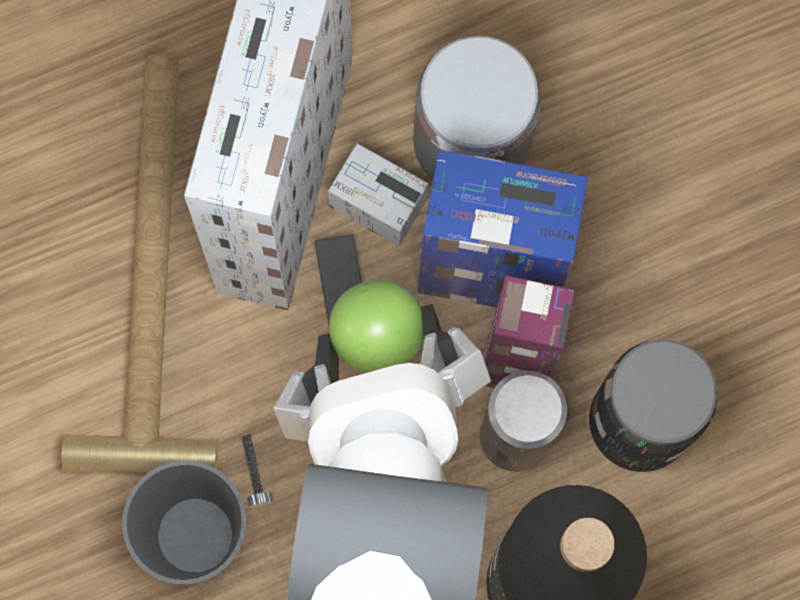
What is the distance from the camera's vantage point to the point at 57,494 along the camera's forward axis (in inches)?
62.58

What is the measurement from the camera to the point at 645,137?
5.411 ft

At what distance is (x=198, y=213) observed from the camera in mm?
1373

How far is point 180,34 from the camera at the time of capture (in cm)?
166.1

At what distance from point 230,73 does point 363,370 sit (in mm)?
201

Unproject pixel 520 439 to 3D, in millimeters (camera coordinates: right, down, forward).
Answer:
(81, 93, 1467)

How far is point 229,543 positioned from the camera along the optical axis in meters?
1.580

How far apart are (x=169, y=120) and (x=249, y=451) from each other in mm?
254

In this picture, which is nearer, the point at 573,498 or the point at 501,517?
the point at 573,498

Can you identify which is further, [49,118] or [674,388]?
[49,118]

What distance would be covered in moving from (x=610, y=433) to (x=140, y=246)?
1.218ft

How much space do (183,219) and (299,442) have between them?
189 mm

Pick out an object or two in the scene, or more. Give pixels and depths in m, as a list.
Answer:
- box (527,328): 1.411 m
- bottle (570,549): 1.275 m

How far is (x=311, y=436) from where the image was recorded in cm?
126.3

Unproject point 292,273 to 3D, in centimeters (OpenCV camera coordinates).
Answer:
(-7.7, -1.9, 157.7)

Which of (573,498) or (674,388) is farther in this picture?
(674,388)

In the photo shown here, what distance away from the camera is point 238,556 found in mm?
1582

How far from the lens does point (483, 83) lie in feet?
5.000
